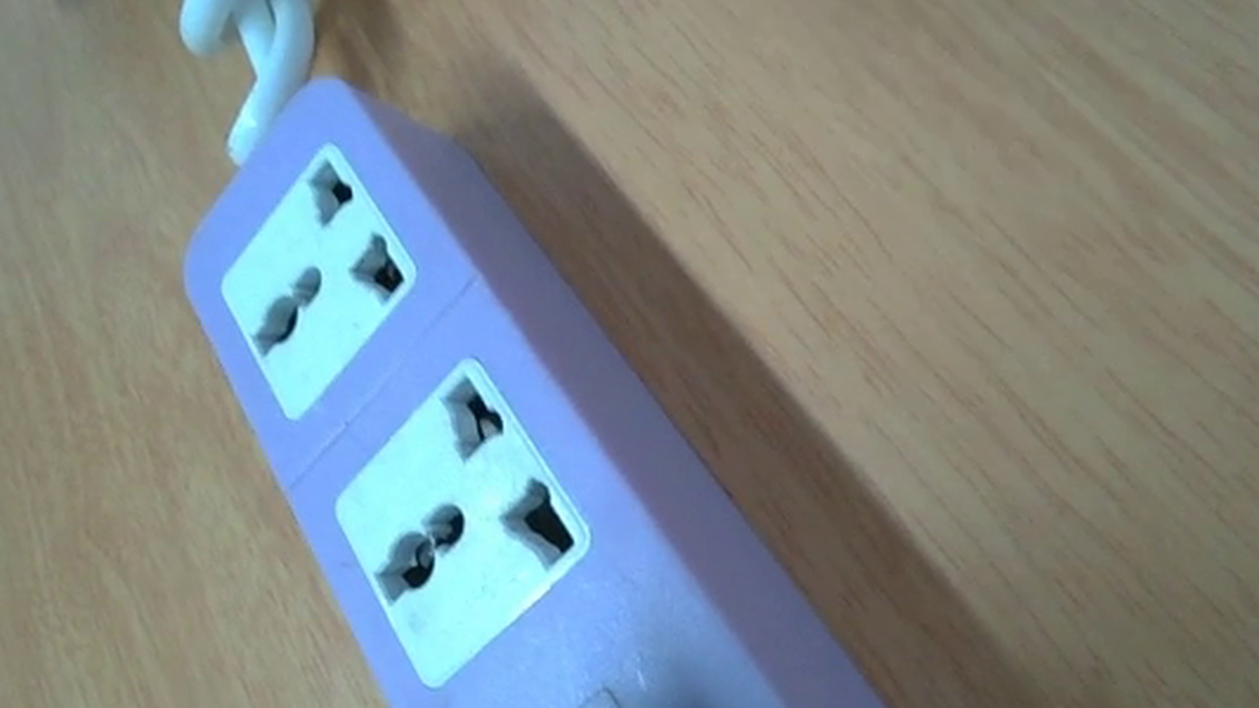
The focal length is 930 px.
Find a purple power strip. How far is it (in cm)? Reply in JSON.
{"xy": [679, 624], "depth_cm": 10.8}
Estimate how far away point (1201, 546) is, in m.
0.108
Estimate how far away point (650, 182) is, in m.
0.153
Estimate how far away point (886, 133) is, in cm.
13.3
